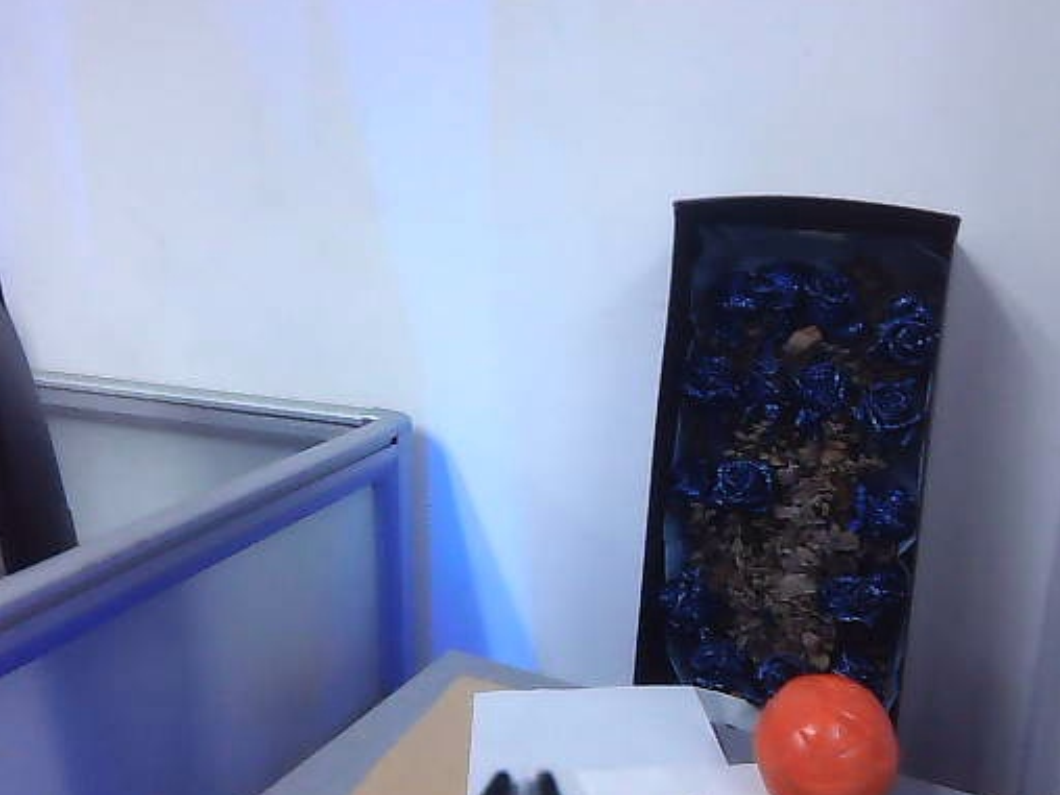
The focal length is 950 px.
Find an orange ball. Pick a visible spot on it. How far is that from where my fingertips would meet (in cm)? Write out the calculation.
Where the fingertips would meet: pixel (522, 789), depth ≈ 9.6 cm
Orange ball: pixel (829, 756), depth ≈ 49.2 cm
Forward = object depth − fingertip depth = 49.2 − 9.6 = 39.6 cm
Right of the fingertips ≈ 12.2 cm
Down from the fingertips ≈ 13.7 cm
Distance = √(forward² + right² + down²) = √(39.6² + 12.2² + 13.7²) = 43.6 cm
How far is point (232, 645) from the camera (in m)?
0.736
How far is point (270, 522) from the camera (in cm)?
75.2
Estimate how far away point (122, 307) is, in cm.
107.4
